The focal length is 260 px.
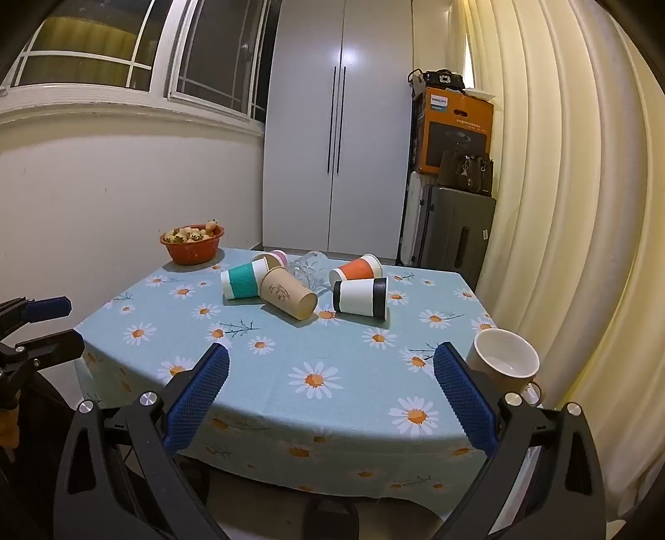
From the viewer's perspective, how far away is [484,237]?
1151 millimetres

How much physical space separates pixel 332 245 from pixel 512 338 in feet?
5.27

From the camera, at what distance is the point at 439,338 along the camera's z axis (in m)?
0.39

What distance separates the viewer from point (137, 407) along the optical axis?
0.06 meters

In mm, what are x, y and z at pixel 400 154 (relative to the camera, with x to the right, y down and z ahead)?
(474, -808, 1514)

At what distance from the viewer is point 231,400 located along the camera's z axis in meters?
0.26

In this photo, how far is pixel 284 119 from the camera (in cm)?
151.2

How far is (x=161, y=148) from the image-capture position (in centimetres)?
73.0

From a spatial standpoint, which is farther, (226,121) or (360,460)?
(226,121)

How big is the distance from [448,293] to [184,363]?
540 mm

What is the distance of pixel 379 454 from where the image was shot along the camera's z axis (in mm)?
237

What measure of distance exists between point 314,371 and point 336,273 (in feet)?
0.72

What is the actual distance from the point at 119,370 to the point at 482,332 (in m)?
0.53

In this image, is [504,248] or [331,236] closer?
[504,248]

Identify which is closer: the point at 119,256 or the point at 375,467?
the point at 375,467

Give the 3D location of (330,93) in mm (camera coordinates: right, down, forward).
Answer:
(10, -1235, 1400)

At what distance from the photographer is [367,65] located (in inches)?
50.23

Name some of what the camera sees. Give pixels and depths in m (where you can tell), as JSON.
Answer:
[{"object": "glossy ceramic mug", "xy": [505, 362], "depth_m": 0.289}, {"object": "clear glass", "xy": [310, 270]}]
